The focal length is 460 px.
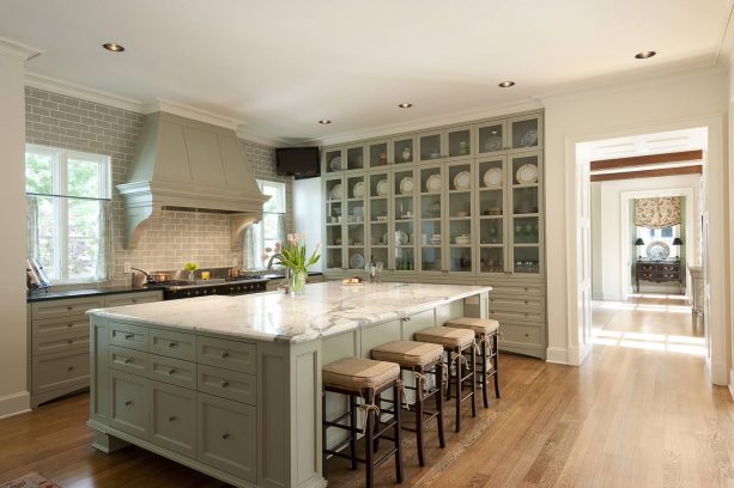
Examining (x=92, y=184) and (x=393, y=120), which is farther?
(x=393, y=120)

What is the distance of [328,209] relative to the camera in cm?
700

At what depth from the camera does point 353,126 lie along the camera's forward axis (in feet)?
20.7

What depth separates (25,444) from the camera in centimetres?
312

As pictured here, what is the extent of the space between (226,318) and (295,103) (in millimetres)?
3351

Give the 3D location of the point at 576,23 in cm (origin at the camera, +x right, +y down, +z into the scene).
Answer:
(155, -164, 341)

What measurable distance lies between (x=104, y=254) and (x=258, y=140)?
2717mm

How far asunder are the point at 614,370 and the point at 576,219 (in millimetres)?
1609

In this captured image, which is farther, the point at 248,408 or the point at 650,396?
the point at 650,396

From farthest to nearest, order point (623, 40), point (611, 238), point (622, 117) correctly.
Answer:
point (611, 238) > point (622, 117) > point (623, 40)

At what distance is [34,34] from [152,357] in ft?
8.92

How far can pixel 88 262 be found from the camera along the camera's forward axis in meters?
4.80

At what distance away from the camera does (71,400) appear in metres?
4.06

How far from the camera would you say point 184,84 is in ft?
15.0

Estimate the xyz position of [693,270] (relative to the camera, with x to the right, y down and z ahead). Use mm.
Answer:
(4988, 411, 7027)

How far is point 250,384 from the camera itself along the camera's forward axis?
225cm

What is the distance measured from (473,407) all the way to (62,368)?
140 inches

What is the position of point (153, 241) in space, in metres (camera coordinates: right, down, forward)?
(-2.46, -0.03, 5.32)

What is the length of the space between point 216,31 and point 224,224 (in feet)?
10.1

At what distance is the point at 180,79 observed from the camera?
14.5 feet

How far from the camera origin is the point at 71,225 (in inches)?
184

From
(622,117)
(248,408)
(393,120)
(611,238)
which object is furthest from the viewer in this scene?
(611,238)

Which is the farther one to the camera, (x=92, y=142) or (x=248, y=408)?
(x=92, y=142)
